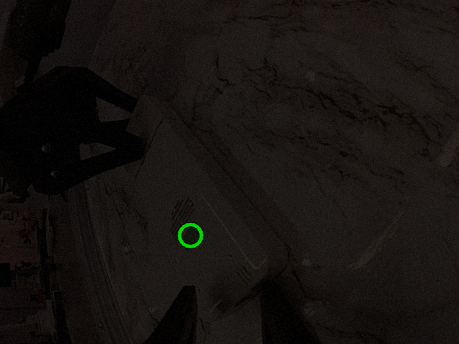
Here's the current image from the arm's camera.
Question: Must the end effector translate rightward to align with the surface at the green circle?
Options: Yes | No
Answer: No

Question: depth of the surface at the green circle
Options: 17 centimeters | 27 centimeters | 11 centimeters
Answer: 11 centimeters

